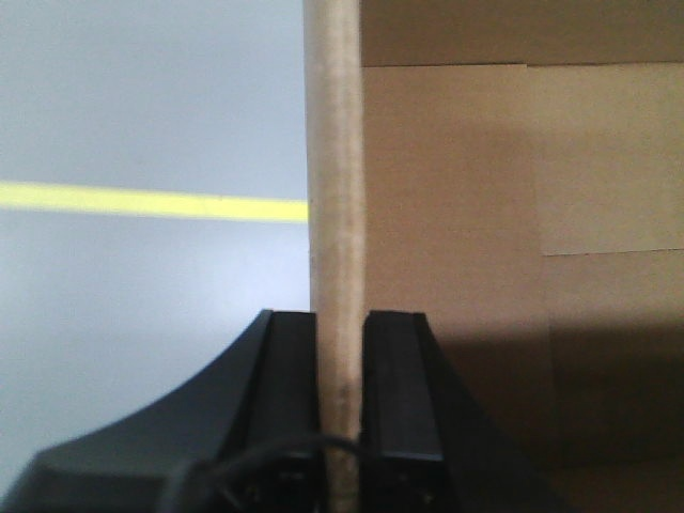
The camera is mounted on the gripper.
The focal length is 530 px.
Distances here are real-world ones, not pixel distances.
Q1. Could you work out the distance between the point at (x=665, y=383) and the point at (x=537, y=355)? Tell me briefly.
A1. That's roughly 0.084 meters.

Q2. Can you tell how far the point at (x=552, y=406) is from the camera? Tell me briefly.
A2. That's 0.319 meters.

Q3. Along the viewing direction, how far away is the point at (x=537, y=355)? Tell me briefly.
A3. About 0.319 meters from the camera.

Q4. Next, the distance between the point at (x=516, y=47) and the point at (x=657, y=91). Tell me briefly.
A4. My estimate is 0.115 meters.

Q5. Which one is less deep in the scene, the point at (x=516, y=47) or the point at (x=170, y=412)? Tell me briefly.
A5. The point at (x=170, y=412) is closest.

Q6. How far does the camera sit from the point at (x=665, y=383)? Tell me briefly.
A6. It's roughly 0.327 meters from the lens.

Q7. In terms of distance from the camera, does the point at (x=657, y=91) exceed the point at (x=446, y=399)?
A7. yes

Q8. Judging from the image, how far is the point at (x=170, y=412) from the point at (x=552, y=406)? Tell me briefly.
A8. Just about 0.303 meters.

